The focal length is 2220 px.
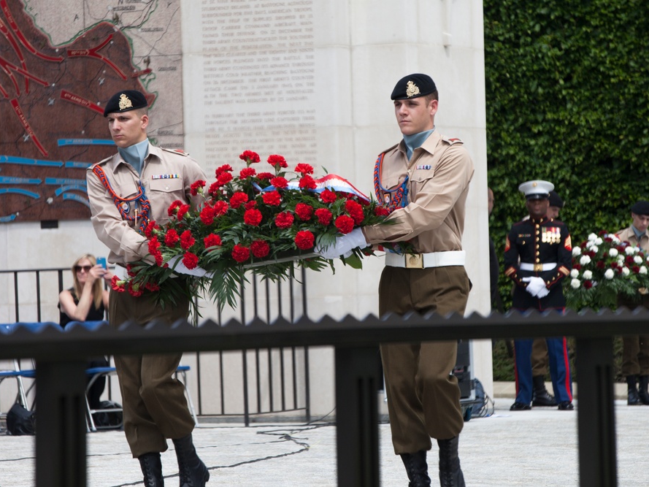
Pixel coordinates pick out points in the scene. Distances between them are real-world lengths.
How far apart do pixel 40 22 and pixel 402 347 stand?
1159 centimetres

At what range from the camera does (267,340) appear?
3.41 metres

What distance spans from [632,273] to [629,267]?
0.32 feet

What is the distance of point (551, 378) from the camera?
20275mm

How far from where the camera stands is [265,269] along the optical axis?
32.5ft

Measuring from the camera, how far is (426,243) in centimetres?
995

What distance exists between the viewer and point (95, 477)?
39.8 ft

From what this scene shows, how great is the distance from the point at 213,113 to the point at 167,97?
1.57 feet

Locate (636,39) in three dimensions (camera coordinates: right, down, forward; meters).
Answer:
(4.56, -2.98, 32.52)

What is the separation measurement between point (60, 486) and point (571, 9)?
3040 cm

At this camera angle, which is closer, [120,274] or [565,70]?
[120,274]

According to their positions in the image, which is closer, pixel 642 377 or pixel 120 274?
pixel 120 274

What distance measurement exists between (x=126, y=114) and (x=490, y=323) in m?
7.49

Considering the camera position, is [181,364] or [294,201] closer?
[294,201]

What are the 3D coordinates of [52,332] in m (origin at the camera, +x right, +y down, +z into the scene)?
(-0.39, 0.13, 3.19)

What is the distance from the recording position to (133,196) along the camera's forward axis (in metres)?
10.9

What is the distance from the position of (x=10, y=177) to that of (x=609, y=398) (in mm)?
16486

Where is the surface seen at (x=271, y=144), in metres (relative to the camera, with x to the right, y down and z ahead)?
(-0.46, -0.85, 19.17)

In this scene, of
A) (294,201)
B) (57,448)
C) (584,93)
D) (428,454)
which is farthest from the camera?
(584,93)

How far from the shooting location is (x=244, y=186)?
399 inches

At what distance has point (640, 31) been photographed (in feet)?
107

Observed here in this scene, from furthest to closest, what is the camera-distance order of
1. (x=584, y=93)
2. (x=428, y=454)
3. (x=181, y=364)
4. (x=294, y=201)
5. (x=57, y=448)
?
(x=584, y=93), (x=181, y=364), (x=428, y=454), (x=294, y=201), (x=57, y=448)

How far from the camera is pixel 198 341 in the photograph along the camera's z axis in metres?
3.32
